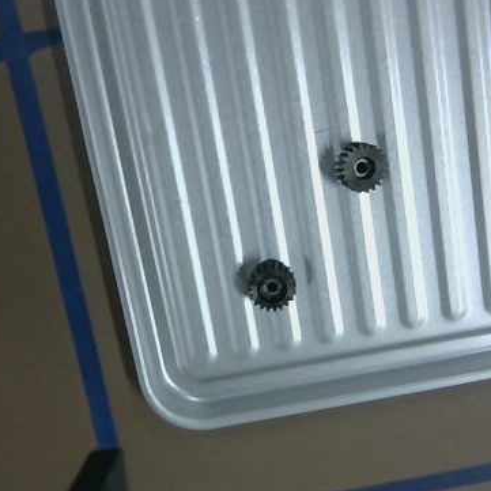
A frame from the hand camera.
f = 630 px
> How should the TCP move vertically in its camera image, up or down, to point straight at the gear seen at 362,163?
up
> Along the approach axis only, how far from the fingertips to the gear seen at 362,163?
129mm
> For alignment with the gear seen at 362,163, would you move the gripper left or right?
right
